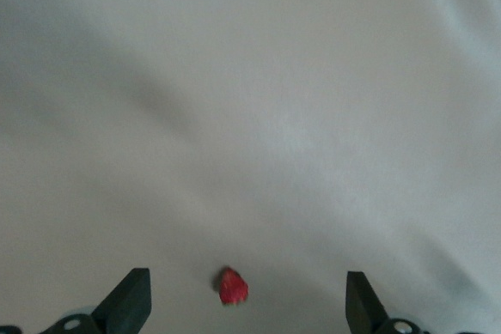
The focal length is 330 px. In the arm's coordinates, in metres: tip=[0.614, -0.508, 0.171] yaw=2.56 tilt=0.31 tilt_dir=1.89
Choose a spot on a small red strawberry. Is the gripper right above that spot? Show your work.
Small red strawberry: at (234, 288)
Where the gripper would land: (215, 180)
Offset right in the image: about 0.012 m
Offset up in the image: about -0.120 m
Image right, in the arm's axes = (cos(yaw), sin(yaw)) = (cos(2.56), sin(2.56)) = (-0.836, 0.549)
Image up, in the arm's axes = (-sin(yaw), cos(yaw)) = (-0.549, -0.836)
Move = offset right * image right + offset up * image up = 0.012 * (-0.836, 0.549) + (-0.120) * (-0.549, -0.836) = (0.056, 0.107) m
Goal = tip + move = (0.614, -0.508) + (0.056, 0.107) = (0.670, -0.401) m
Distance to move = sqrt(0.056^2 + 0.107^2) = 0.121 m
Lined up (within 0.02 m)? 0.121 >= 0.02, so no
